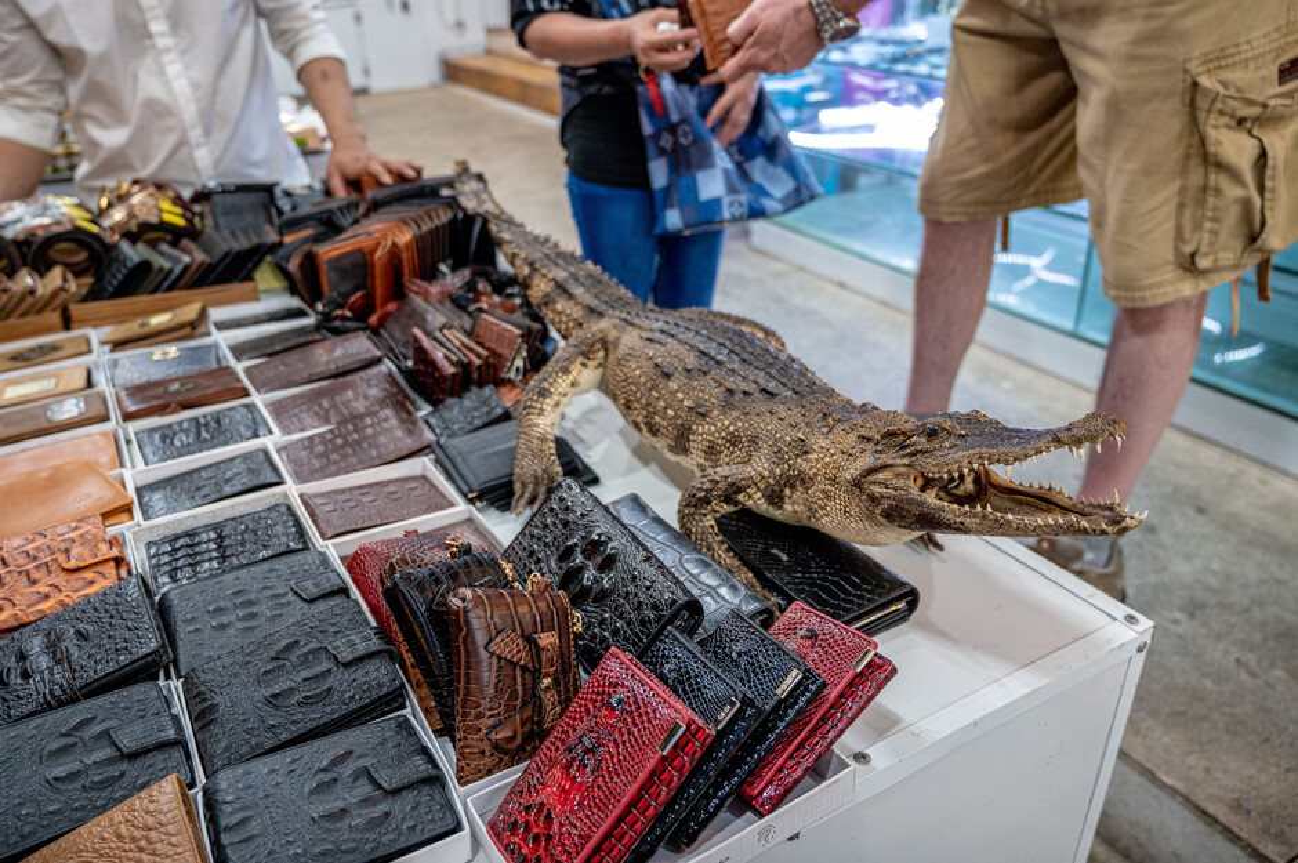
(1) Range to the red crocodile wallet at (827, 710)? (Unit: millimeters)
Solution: 836
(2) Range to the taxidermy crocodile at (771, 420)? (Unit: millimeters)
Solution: 1162
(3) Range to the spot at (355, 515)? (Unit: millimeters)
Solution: 1195
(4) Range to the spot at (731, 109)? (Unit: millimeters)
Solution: 1678
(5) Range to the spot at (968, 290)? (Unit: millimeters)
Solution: 1712
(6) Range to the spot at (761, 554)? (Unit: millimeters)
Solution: 1129
